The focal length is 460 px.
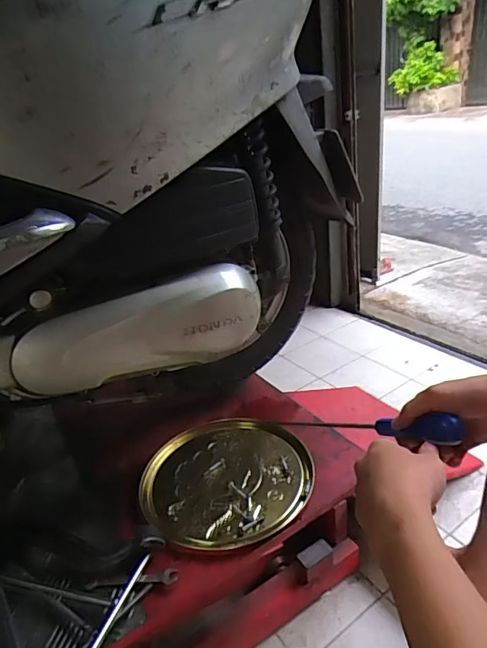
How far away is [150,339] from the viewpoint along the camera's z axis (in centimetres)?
58.7

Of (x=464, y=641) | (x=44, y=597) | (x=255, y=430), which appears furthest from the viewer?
(x=255, y=430)

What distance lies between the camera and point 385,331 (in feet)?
5.688

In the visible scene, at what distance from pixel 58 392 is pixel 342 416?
2.685 feet

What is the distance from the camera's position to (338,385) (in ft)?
4.652

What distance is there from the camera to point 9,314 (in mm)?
527

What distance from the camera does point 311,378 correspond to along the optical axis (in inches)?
59.98

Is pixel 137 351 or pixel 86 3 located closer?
pixel 86 3

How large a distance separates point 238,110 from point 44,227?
273 mm

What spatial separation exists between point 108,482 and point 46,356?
31.0 cm

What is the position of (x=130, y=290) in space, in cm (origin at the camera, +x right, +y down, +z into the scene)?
(-14.0, -4.2, 57.1)

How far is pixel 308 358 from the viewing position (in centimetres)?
161.1

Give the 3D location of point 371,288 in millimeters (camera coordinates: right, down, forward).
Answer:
(599, -168, 2171)

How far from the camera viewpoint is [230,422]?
2.722 ft

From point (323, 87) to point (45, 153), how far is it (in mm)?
541

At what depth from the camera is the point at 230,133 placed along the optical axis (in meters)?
0.548

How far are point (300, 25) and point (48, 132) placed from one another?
402 mm

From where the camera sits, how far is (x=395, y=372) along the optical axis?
145.8 centimetres

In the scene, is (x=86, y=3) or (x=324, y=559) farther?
(x=324, y=559)

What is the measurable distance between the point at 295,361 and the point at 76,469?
943 mm

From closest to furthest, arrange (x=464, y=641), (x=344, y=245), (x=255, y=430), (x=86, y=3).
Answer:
(x=464, y=641) < (x=86, y=3) < (x=255, y=430) < (x=344, y=245)

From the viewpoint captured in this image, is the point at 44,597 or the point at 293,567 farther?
the point at 293,567

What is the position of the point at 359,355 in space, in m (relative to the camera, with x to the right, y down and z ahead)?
(0.395, 0.107, 1.575)
